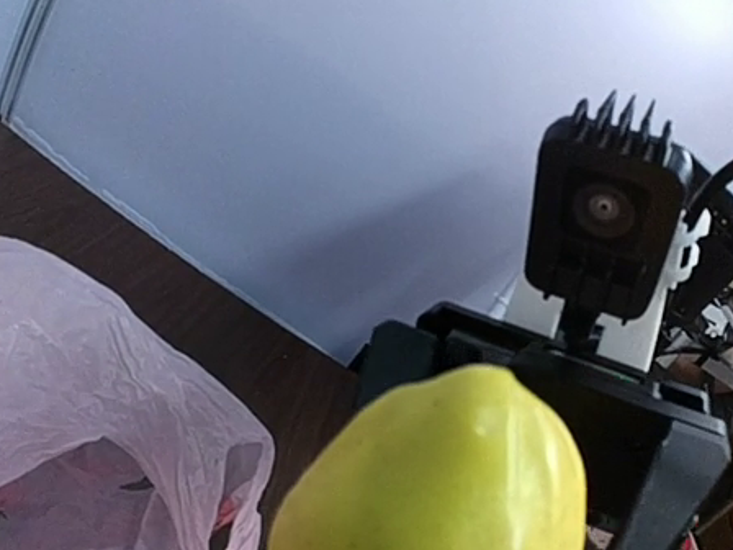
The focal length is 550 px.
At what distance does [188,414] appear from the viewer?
33.1cm

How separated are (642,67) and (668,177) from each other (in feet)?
1.994

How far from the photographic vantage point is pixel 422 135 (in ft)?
2.233

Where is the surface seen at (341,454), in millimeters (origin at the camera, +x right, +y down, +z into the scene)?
(-3, 20, 61)

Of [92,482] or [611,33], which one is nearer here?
[92,482]

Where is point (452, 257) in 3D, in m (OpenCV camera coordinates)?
(0.115, -0.023, 0.731)

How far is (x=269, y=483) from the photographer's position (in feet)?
1.685

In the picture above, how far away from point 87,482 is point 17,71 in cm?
68.0

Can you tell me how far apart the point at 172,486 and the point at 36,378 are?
0.355 feet

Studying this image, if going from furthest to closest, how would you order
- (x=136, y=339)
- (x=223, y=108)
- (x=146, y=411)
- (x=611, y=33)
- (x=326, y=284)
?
(x=326, y=284) → (x=223, y=108) → (x=611, y=33) → (x=136, y=339) → (x=146, y=411)

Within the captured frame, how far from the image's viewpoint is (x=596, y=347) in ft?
0.598

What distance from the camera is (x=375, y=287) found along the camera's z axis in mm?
766

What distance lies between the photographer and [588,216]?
0.129 m

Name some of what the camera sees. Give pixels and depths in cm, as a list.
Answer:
- fruit [436,514]: 5.3 cm

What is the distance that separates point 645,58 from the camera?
591 millimetres

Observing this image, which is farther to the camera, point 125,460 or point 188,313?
point 188,313

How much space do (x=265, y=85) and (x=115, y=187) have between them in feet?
0.954

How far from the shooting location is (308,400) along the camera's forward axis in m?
0.649
